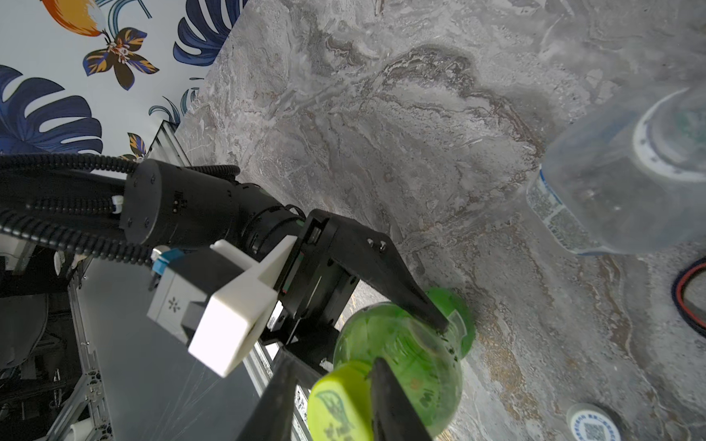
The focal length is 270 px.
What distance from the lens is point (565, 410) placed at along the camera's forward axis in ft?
0.808

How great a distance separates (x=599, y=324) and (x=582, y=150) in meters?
0.184

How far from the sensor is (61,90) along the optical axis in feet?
1.514

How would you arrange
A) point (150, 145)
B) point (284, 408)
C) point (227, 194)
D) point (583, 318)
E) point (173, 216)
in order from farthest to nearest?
point (150, 145)
point (583, 318)
point (227, 194)
point (173, 216)
point (284, 408)

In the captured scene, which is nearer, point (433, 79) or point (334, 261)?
point (334, 261)

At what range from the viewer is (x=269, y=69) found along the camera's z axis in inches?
18.49

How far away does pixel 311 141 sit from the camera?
1.333ft

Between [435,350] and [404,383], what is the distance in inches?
0.93

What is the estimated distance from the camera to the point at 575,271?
0.840 ft

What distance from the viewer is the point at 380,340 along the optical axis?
137 mm

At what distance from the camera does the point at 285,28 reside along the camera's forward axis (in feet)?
1.519

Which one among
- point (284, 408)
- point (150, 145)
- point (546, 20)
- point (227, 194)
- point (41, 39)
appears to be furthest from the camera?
point (150, 145)

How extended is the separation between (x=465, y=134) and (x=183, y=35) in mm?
583

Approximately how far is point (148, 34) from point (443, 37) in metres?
0.541

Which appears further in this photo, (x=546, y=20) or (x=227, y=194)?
(x=546, y=20)

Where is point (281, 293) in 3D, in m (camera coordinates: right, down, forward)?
(-0.050, 0.047, 0.184)

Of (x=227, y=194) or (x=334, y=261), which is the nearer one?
(x=334, y=261)

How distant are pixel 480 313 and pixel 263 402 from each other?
0.263 metres

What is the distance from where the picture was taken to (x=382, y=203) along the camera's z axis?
0.344 metres

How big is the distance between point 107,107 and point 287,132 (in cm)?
42.0

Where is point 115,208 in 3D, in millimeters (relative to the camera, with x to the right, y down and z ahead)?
(-177, -8, 189)

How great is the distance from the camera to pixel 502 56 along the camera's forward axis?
30.6 centimetres

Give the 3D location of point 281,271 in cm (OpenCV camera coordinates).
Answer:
(-5.0, 3.3, 18.3)
